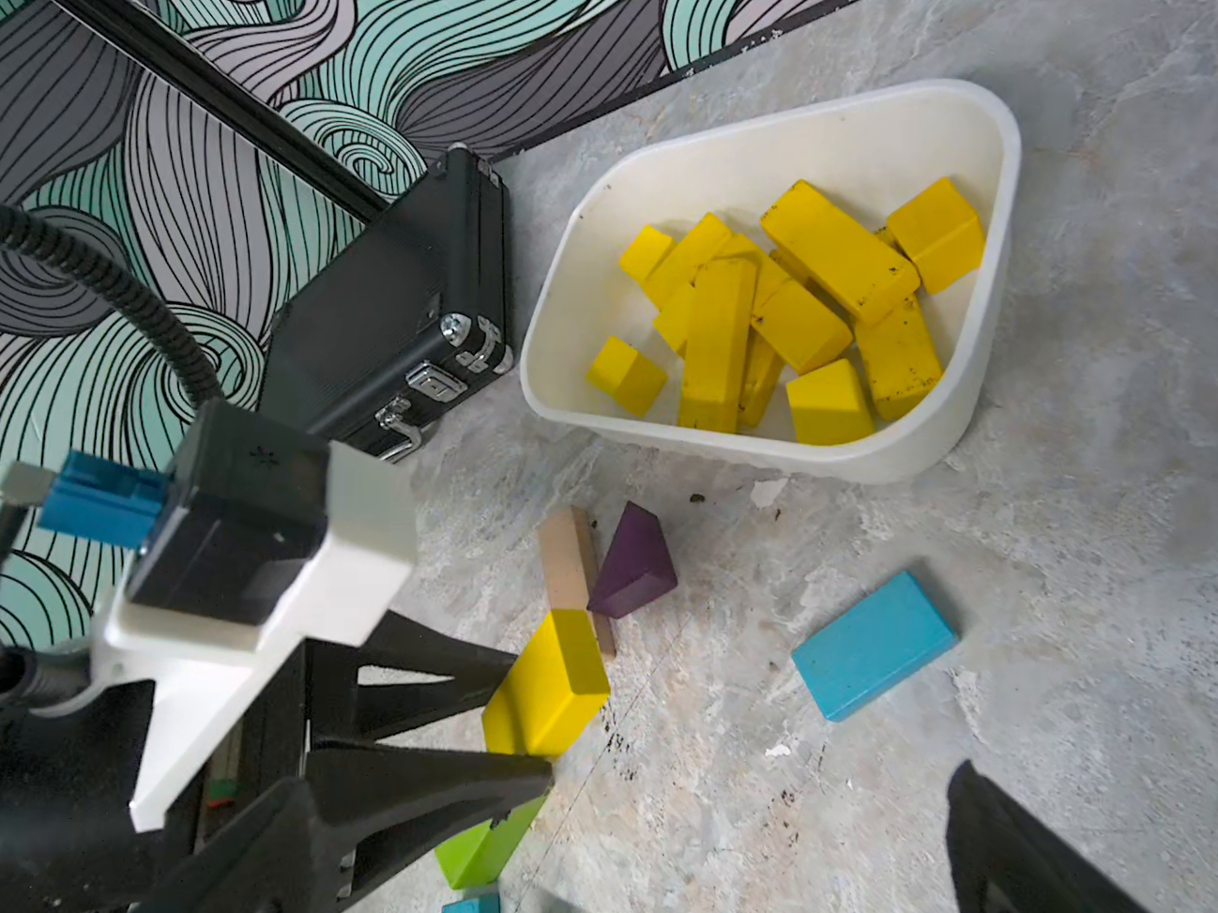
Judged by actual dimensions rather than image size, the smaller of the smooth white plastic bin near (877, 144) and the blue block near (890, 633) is the blue block.
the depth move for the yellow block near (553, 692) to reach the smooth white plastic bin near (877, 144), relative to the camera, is farther
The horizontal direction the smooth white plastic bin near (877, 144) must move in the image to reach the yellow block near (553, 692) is left.
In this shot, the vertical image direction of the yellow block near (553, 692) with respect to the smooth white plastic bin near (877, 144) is down.
